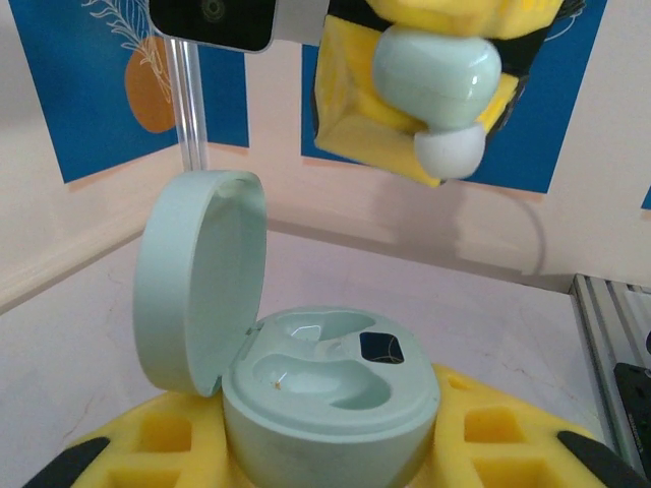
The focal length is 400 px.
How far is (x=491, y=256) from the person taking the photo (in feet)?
2.263

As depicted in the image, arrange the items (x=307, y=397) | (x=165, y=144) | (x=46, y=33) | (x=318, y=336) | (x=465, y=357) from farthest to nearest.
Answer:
(x=165, y=144), (x=46, y=33), (x=465, y=357), (x=318, y=336), (x=307, y=397)

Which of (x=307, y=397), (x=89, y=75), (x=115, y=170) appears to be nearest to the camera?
(x=307, y=397)

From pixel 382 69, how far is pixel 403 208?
661 mm

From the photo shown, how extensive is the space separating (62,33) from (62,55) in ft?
0.094

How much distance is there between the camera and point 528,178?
2.012 ft

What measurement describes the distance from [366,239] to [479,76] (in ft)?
2.322

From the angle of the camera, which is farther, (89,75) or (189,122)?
(189,122)

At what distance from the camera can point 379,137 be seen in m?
0.074

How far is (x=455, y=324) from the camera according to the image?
1.726 ft

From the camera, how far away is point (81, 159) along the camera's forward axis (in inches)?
23.81

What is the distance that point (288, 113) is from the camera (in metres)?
0.721

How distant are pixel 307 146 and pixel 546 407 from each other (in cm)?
54.2

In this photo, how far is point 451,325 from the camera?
20.63 inches

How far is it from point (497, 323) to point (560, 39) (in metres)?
0.387

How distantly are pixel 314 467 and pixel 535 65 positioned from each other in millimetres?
632

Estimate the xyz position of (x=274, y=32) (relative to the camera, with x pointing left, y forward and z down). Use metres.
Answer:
(0.019, 0.144, -0.076)

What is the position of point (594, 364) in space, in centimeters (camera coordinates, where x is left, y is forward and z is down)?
(-31.8, 47.0, 14.6)

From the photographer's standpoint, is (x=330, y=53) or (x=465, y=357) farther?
(x=465, y=357)

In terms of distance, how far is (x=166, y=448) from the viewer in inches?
2.76

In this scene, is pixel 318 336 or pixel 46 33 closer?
pixel 318 336

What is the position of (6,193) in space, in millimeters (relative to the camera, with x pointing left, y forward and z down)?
(417, 515, -63)

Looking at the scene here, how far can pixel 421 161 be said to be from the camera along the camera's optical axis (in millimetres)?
75
